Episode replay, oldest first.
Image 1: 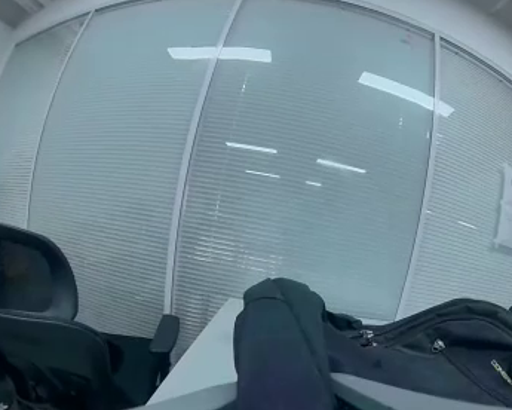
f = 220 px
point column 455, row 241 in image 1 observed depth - 83 cm.
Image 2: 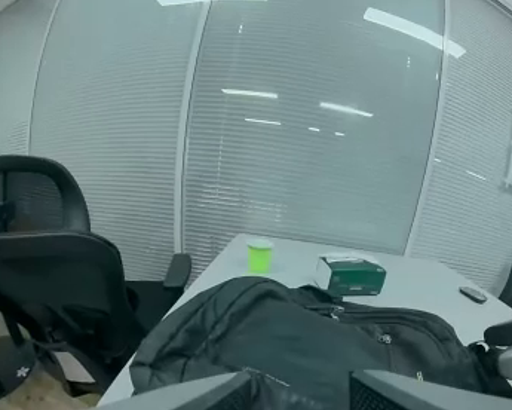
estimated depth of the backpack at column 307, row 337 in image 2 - 25 cm.
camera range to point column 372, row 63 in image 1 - 99 cm.
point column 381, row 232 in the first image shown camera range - 88 cm.
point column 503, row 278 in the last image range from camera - 82 cm.
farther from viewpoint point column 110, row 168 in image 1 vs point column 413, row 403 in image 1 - Point column 110, row 168 in image 1.
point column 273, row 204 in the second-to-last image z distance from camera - 95 cm.
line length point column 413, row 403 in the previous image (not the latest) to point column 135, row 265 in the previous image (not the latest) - 115 cm.
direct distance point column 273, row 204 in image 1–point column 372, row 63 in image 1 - 86 cm.
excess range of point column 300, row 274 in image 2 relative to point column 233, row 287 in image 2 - 27 cm.
